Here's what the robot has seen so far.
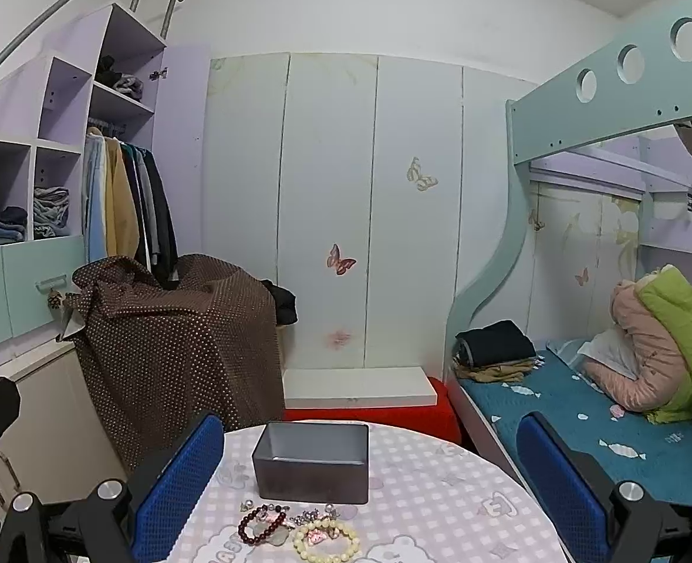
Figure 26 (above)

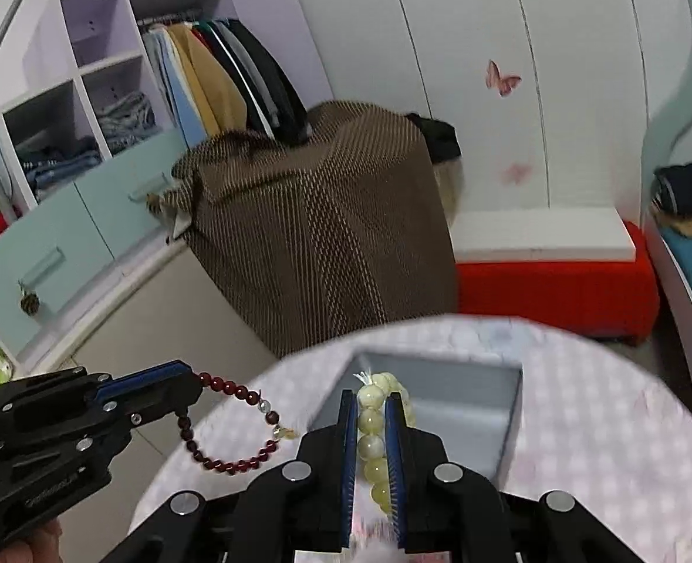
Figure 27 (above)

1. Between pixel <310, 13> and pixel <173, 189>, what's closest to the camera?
Pixel <173, 189>.
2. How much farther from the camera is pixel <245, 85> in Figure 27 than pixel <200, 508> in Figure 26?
67.7 centimetres.
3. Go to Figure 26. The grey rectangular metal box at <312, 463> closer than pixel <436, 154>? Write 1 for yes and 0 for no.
1
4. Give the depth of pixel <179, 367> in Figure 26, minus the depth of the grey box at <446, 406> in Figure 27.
53.5 centimetres.
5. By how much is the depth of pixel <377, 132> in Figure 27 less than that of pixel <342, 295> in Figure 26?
75.0 centimetres.
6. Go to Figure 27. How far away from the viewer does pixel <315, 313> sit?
82.7 centimetres.
